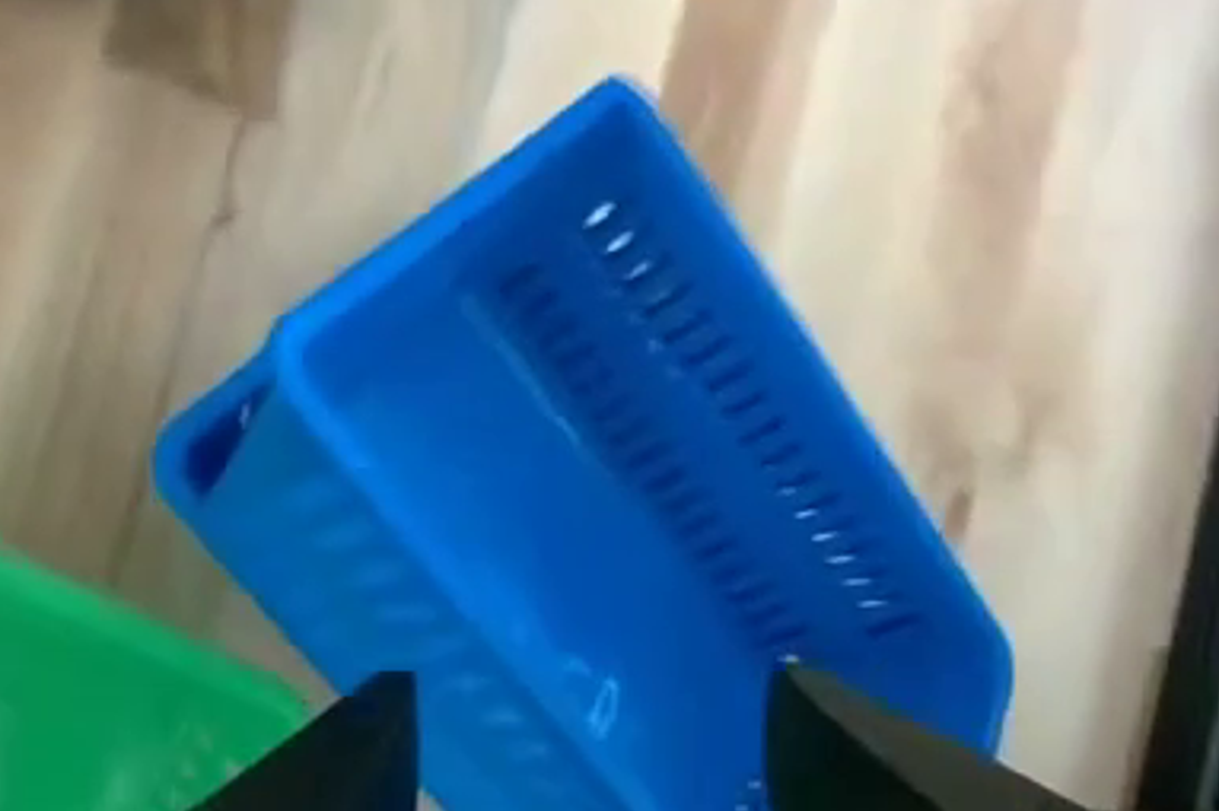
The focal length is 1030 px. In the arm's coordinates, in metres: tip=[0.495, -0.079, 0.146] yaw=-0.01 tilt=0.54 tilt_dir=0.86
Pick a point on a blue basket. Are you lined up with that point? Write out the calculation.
Blue basket: pixel (574, 504)
Going straight down, the gripper lands at: (311, 638)
Gap right in the image ≈ 0.064 m
Gap up in the image ≈ 0.034 m
Image right, in the arm's axes = (cos(yaw), sin(yaw)) = (cos(-0.01), sin(-0.01)) = (1.000, -0.010)
Image up, in the arm's axes = (-sin(yaw), cos(yaw)) = (0.010, 1.000)
Move = gap right × image right + gap up × image up = 0.064 × (1.000, -0.010) + 0.034 × (0.010, 1.000) = (0.064, 0.033) m
Goal = tip + move = (0.495, -0.079) + (0.064, 0.033) = (0.559, -0.046) m
Length of the move = √(0.064² + 0.033²) = 0.072 m
Lined up (within 0.02 m)? 0.072 ≥ 0.02, so no
